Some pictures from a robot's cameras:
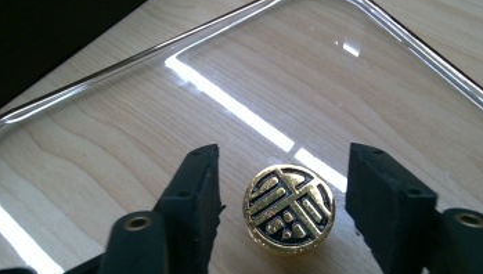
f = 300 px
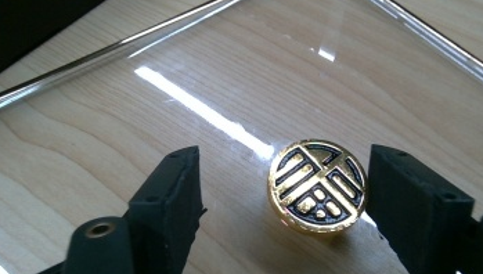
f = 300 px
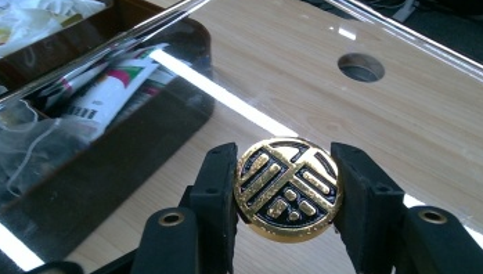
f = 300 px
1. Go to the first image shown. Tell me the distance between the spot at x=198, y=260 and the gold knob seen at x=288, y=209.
Somewhere around 0.044 m.
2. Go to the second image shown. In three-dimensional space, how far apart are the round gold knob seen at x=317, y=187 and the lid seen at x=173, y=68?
Roughly 0.102 m in a straight line.
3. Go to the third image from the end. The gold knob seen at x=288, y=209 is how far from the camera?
The gold knob seen at x=288, y=209 sits about 0.107 m away.
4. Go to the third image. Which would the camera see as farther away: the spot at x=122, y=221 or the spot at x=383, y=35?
The spot at x=383, y=35 is more distant.
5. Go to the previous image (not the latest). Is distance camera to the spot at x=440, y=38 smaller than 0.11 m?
No
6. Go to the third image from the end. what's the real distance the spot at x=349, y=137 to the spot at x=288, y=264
0.069 m
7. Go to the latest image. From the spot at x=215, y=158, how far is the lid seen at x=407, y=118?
~0.240 m
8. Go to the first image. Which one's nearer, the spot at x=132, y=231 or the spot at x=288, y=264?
The spot at x=132, y=231 is closest.
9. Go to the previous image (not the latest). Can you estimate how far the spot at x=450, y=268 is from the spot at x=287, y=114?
Just about 0.093 m.
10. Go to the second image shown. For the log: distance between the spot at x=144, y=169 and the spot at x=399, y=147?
That's roughly 0.115 m.
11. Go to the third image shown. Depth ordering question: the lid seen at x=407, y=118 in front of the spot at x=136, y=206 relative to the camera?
No
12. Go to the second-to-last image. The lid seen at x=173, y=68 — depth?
About 0.162 m.
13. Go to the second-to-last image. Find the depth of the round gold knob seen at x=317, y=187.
Roughly 0.099 m from the viewpoint.
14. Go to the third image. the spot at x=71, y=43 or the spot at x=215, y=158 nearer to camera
The spot at x=215, y=158 is nearer.
